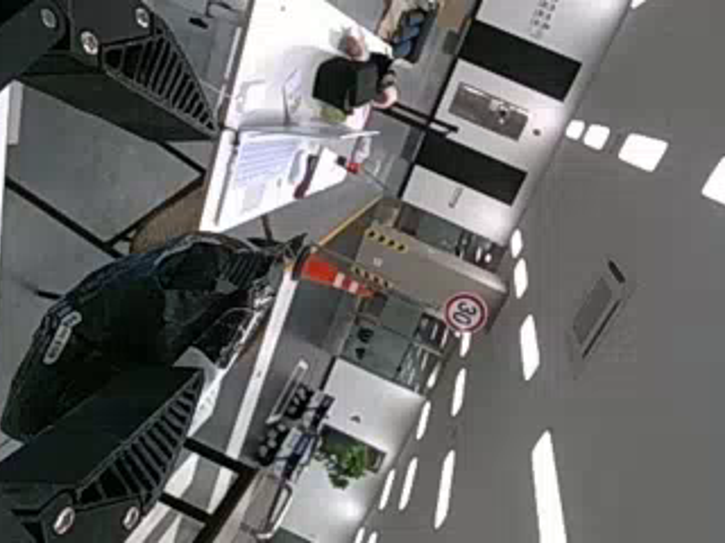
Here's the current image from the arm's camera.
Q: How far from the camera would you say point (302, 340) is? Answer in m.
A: About 7.76 m.
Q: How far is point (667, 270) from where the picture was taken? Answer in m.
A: About 3.16 m.
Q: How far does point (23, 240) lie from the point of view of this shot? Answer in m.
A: About 1.78 m.
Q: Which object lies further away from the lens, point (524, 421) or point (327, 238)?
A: Point (327, 238).
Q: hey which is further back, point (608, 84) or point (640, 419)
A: Point (608, 84).
